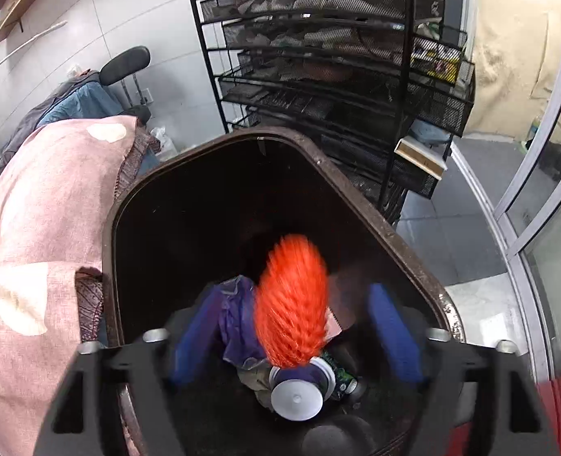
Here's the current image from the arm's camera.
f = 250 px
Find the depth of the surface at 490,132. 106.7 cm
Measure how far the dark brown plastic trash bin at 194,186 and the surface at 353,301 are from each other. 21.1 cm
